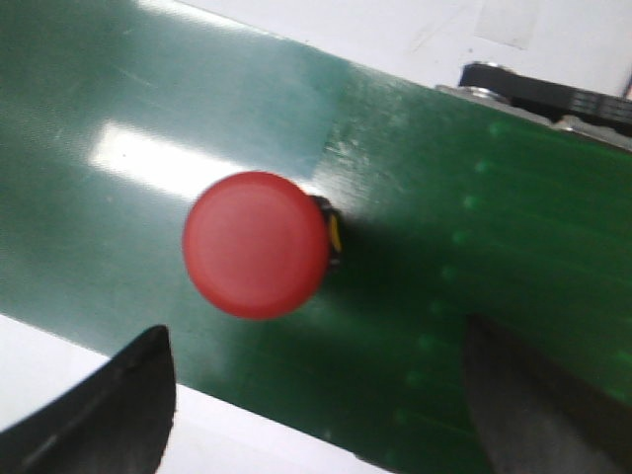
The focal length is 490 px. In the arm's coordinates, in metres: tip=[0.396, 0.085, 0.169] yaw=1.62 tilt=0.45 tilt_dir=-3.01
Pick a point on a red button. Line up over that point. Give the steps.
Red button: at (255, 239)
Going straight down, the gripper lands at: (332, 323)
Error right in the image ~ -0.015 m
Error up in the image ~ 0.029 m
Image right, in the arm's axes = (cos(yaw), sin(yaw)) = (cos(1.62), sin(1.62)) = (-0.049, 0.999)
Image up, in the arm's axes = (-sin(yaw), cos(yaw)) = (-0.999, -0.049)
Move = error right * image right + error up * image up = -0.015 * (-0.049, 0.999) + 0.029 * (-0.999, -0.049) = (-0.028, -0.016) m
New position = tip + move = (0.396, 0.085) + (-0.028, -0.016) = (0.368, 0.069) m
Length of the move = sqrt((-0.028)**2 + (-0.016)**2) = 0.032 m
Already lined up (within 0.02 m)? 0.032 >= 0.02, so no
